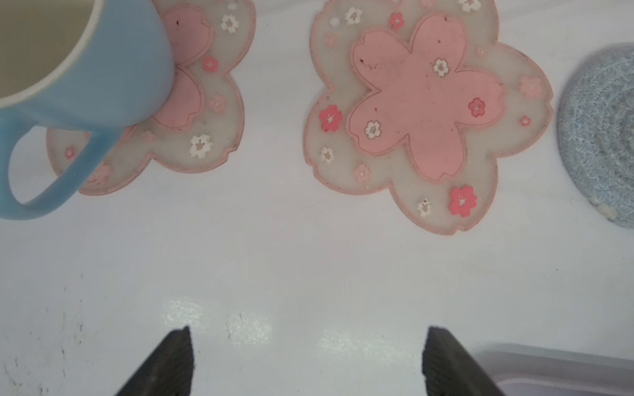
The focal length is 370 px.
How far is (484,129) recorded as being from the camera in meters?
0.23

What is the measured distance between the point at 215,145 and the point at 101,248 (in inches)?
3.45

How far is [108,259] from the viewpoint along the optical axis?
228 millimetres

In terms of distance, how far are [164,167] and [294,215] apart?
84 mm

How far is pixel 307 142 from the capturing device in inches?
8.98

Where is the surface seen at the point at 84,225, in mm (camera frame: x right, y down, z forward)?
(-139, 14, 227)

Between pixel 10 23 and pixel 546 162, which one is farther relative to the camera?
pixel 546 162

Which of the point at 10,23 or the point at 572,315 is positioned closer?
the point at 10,23

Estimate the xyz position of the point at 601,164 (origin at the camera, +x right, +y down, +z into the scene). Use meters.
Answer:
(0.170, -0.020, 0.228)

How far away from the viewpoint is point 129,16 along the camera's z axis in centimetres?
14.2

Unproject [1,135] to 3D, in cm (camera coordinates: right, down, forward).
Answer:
(-11.4, -2.1, 13.2)

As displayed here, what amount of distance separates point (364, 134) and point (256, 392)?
152 mm

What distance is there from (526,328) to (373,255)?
3.80 inches

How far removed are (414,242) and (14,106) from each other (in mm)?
201

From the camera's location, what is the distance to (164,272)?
0.23 meters

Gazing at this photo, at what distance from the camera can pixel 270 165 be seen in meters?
0.23

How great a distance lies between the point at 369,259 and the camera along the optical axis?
231 mm

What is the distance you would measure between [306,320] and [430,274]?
77mm

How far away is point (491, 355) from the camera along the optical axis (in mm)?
233

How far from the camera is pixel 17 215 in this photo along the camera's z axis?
143 mm
